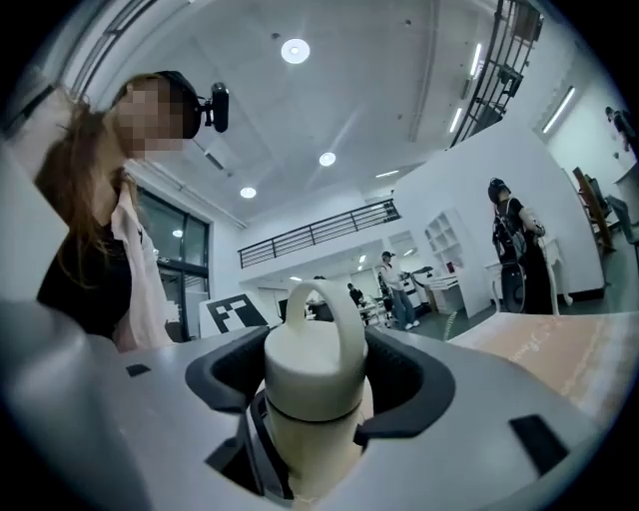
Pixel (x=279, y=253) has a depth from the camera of 535.4 cm.
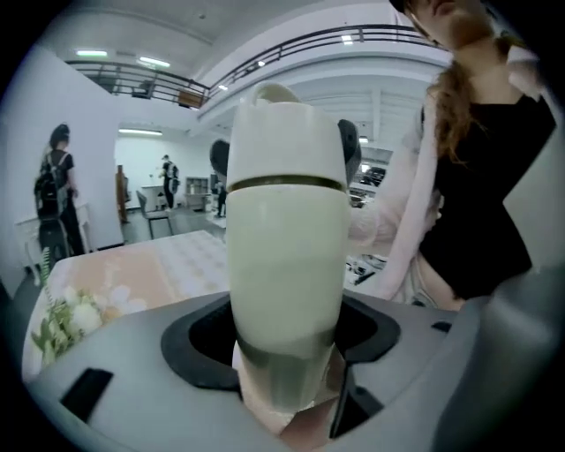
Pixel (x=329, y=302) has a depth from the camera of 10.8 cm.
